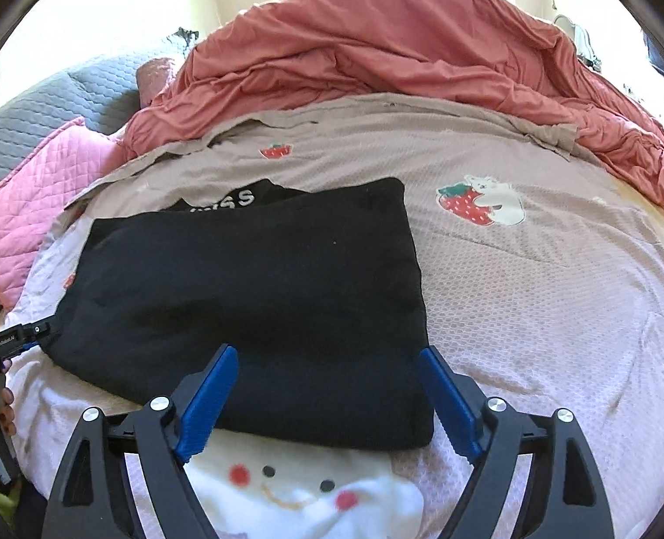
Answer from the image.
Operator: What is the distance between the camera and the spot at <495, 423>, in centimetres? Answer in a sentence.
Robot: Its depth is about 5.9 cm.
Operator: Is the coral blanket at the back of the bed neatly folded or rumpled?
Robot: The coral blanket is rumpled.
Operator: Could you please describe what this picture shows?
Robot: The picture shows a black fabric item laid on a bed with a pale sheet bearing strawberry and cartoon designs, with a coral blanket behind it and gripper jaws with blue pads in the foreground.
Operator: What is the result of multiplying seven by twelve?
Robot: Seven multiplied by twelve equals eighty-four.
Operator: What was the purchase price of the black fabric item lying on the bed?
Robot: The price of the black fabric item cannot be determined from the photo.
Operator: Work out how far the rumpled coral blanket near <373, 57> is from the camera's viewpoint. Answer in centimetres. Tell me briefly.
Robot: Around 41.7 cm.
